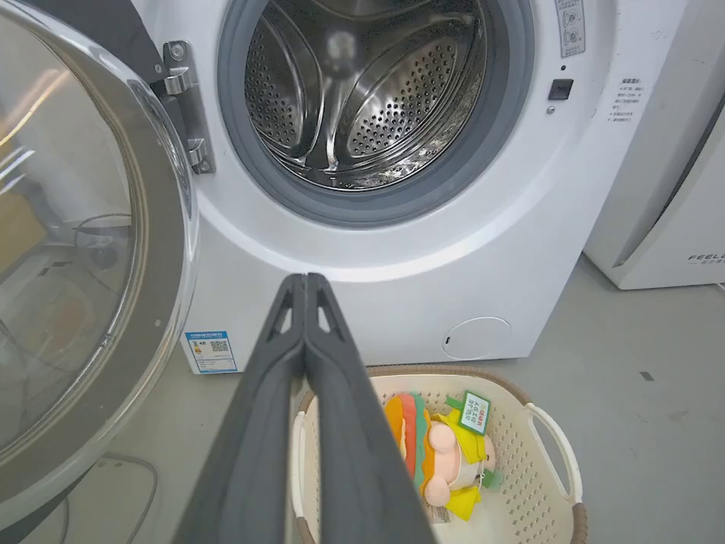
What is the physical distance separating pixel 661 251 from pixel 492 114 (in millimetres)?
601

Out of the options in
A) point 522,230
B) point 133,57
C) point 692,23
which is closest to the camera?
point 133,57

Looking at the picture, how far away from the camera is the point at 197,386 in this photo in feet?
2.149

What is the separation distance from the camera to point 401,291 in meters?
0.560

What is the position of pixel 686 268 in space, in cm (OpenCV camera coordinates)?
(68.8, -0.7, 85.3)

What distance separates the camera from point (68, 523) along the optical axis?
1.541 feet

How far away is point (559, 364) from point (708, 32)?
60.0 cm

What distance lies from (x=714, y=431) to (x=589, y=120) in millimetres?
565

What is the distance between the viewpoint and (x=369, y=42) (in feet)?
2.216

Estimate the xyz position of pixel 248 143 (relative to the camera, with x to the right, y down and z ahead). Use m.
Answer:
(-0.134, -0.149, 0.412)

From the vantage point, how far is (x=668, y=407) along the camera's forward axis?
671 mm

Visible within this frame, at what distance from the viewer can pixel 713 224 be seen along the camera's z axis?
0.769m

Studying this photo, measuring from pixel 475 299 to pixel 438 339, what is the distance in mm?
98

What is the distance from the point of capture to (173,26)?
0.331 m

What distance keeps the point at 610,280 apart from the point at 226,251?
2.879 feet

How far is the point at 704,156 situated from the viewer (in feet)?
2.226

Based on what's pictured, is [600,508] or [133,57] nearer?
[133,57]

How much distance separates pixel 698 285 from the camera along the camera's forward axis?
0.910 m

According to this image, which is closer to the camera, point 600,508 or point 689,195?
point 600,508

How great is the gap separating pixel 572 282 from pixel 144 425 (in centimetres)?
94.4

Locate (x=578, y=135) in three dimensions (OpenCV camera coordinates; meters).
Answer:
(0.246, -0.157, 0.448)

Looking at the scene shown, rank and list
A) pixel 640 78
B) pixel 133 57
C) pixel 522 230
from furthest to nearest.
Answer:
1. pixel 522 230
2. pixel 640 78
3. pixel 133 57
